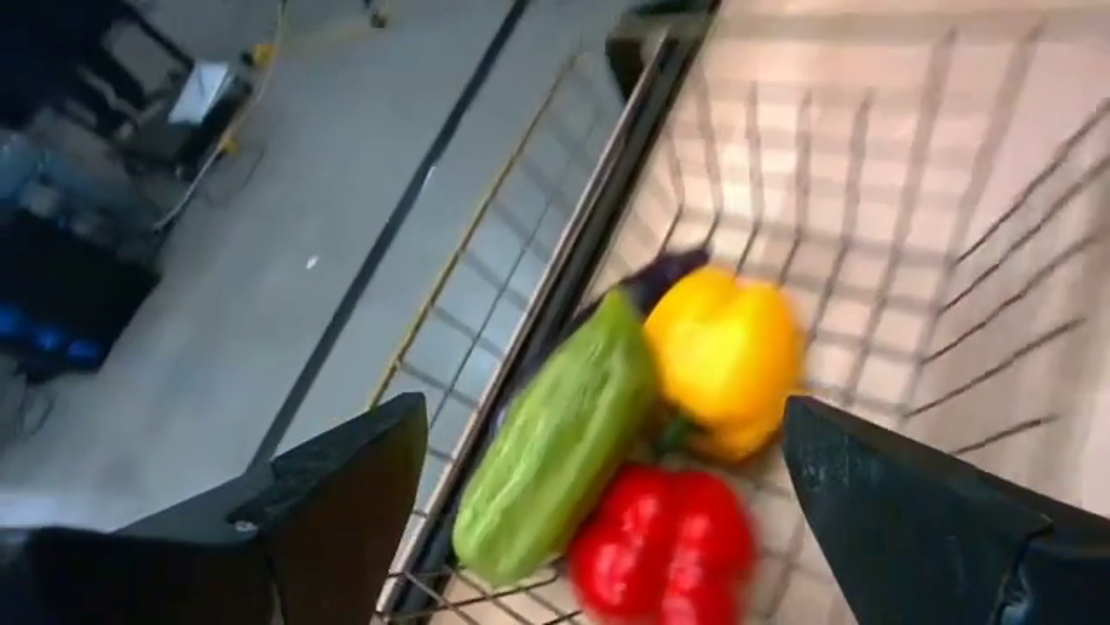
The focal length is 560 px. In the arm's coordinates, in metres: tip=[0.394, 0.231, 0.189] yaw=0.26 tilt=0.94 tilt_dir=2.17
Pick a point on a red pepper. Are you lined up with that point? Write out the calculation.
Red pepper: at (668, 539)
Going straight down, the gripper lands at: (734, 524)
Offset right in the image ~ -0.024 m
Offset up in the image ~ -0.005 m
Image right, in the arm's axes = (cos(yaw), sin(yaw)) = (cos(0.26), sin(0.26)) = (0.966, 0.257)
Image up, in the arm's axes = (-sin(yaw), cos(yaw)) = (-0.257, 0.966)
Move = offset right * image right + offset up * image up = -0.024 * (0.966, 0.257) + (-0.005) * (-0.257, 0.966) = (-0.022, -0.011) m
Goal = tip + move = (0.394, 0.231) + (-0.022, -0.011) = (0.372, 0.220) m
Length of the move = sqrt((-0.022)**2 + (-0.011)**2) = 0.025 m
Lined up (within 0.02 m)? 0.025 >= 0.02, so no
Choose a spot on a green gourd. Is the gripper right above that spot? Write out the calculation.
Green gourd: at (555, 433)
Going straight down, the gripper lands at: (734, 524)
Offset right in the image ~ -0.055 m
Offset up in the image ~ 0.031 m
Image right, in the arm's axes = (cos(yaw), sin(yaw)) = (cos(0.26), sin(0.26)) = (0.966, 0.257)
Image up, in the arm's axes = (-sin(yaw), cos(yaw)) = (-0.257, 0.966)
Move = offset right * image right + offset up * image up = -0.055 * (0.966, 0.257) + 0.031 * (-0.257, 0.966) = (-0.061, 0.016) m
Goal = tip + move = (0.394, 0.231) + (-0.061, 0.016) = (0.333, 0.247) m
Length of the move = sqrt((-0.061)**2 + 0.016**2) = 0.063 m
Lined up (within 0.02 m)? 0.063 >= 0.02, so no
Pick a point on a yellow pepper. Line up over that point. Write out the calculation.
Yellow pepper: at (720, 355)
Going straight down, the gripper lands at: (734, 524)
Offset right in the image ~ 0.006 m (as if seen from straight overhead; perspective puts the point's pixel left of the landing spot)
Offset up in the image ~ 0.069 m
Image right, in the arm's axes = (cos(yaw), sin(yaw)) = (cos(0.26), sin(0.26)) = (0.966, 0.257)
Image up, in the arm's axes = (-sin(yaw), cos(yaw)) = (-0.257, 0.966)
Move = offset right * image right + offset up * image up = 0.006 * (0.966, 0.257) + 0.069 * (-0.257, 0.966) = (-0.012, 0.068) m
Goal = tip + move = (0.394, 0.231) + (-0.012, 0.068) = (0.382, 0.299) m
Length of the move = sqrt((-0.012)**2 + 0.068**2) = 0.069 m
Already lined up (within 0.02 m)? 0.069 >= 0.02, so no
